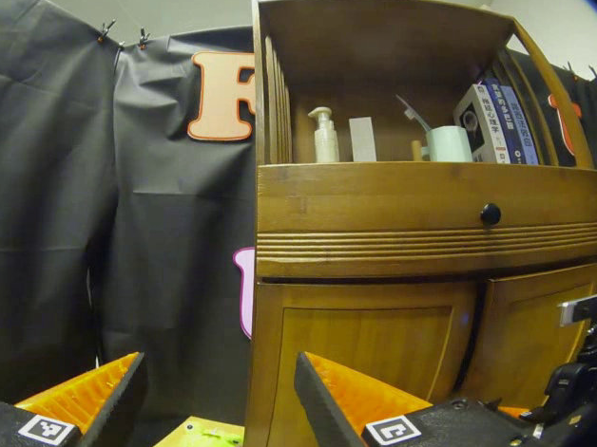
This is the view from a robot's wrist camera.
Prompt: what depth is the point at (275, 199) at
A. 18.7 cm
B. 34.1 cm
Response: B. 34.1 cm

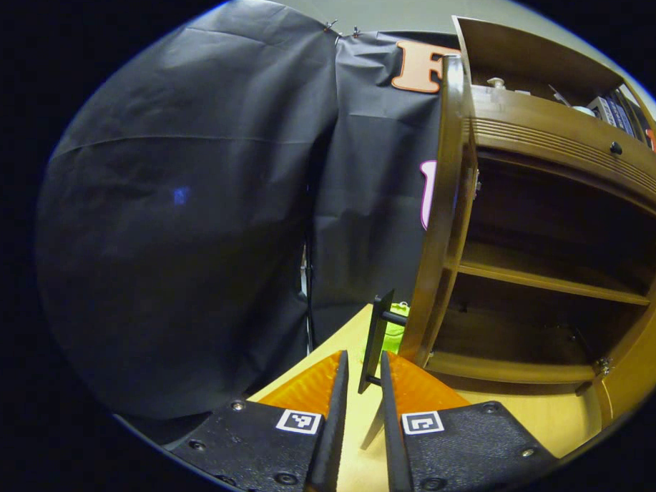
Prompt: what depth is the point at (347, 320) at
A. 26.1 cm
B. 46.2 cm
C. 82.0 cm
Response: C. 82.0 cm

